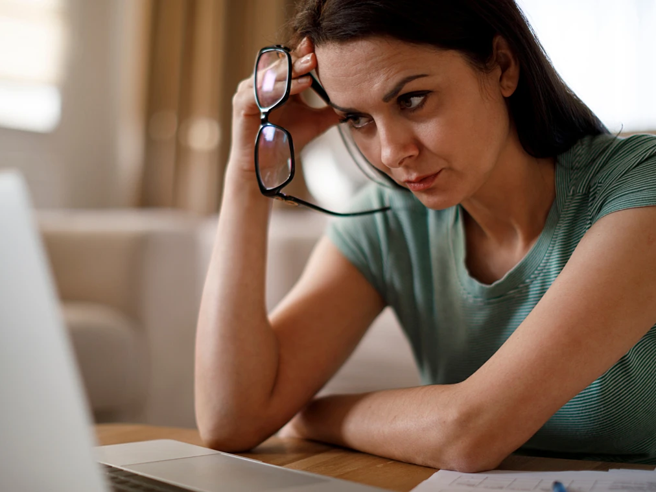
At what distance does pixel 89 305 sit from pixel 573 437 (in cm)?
160

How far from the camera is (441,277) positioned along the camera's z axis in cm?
103

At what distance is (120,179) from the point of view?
3.72 metres

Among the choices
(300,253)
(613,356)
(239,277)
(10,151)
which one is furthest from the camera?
(10,151)

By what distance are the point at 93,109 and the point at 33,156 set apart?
45cm

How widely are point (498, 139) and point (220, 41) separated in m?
2.73

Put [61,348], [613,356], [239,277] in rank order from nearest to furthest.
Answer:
[61,348] → [613,356] → [239,277]

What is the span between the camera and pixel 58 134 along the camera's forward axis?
3.50m

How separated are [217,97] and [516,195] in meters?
2.66

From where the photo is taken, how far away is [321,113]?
106 centimetres

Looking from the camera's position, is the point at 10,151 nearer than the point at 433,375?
No

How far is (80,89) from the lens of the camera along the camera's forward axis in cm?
359

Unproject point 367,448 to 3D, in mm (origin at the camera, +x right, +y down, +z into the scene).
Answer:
(42, 220, 754)

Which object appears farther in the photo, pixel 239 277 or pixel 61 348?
pixel 239 277

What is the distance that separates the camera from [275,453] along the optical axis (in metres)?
0.80

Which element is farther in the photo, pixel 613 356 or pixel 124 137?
pixel 124 137

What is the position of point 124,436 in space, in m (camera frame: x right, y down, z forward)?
(-0.24, 0.23, 0.83)

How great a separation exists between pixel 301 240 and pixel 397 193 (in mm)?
729

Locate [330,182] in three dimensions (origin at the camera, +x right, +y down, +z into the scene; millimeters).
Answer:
(7, -207, 2273)

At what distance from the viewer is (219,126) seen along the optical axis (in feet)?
11.2

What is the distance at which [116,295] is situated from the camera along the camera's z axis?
2122mm

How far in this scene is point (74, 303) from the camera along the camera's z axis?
213cm

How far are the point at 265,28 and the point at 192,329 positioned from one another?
1.62 metres
